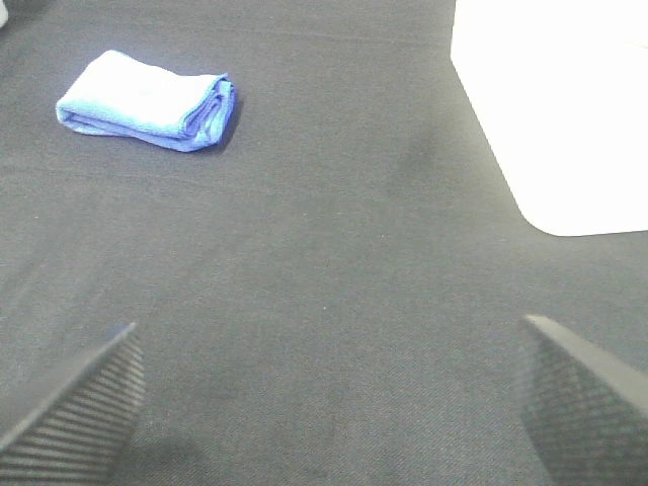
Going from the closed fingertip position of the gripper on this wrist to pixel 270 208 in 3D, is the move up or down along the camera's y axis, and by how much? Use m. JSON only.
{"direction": "up", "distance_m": 0.047}

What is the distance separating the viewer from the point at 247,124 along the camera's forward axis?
53.0 cm

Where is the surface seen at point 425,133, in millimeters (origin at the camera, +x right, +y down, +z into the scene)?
(104, -95, 522)

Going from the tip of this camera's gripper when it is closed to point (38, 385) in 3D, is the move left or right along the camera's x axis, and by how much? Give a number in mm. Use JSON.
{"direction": "left", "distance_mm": 50}

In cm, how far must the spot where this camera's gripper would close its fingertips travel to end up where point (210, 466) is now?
25.5

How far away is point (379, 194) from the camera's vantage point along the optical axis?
0.471 metres

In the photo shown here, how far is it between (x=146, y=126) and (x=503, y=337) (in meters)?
0.373

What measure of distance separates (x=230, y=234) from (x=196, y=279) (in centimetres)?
5.1

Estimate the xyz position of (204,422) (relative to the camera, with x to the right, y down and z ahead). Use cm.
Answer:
(-8.2, 13.4, 34.7)

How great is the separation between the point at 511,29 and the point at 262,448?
0.359m

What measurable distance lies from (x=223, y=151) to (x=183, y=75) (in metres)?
0.135

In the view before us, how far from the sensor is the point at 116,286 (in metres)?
0.412

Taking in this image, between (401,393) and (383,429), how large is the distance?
1.12 inches

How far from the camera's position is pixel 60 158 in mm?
499

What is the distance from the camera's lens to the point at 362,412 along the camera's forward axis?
0.351 m

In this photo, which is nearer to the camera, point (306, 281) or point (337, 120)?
point (306, 281)

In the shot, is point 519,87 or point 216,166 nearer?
point 519,87

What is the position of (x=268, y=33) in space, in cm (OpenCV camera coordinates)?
(-6.8, -23.7, 62.9)

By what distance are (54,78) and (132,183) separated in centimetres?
19.8

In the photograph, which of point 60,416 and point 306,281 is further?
point 306,281

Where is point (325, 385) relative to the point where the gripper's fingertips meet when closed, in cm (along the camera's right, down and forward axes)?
(0.1, 8.3, 24.2)

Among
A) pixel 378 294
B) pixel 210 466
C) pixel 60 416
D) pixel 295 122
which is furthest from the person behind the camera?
pixel 295 122

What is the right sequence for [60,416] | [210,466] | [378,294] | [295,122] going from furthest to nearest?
[295,122], [378,294], [210,466], [60,416]

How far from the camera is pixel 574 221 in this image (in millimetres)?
417

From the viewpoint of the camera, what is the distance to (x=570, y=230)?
16.91 inches

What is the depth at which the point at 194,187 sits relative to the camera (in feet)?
1.565

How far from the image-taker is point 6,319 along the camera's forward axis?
0.393m
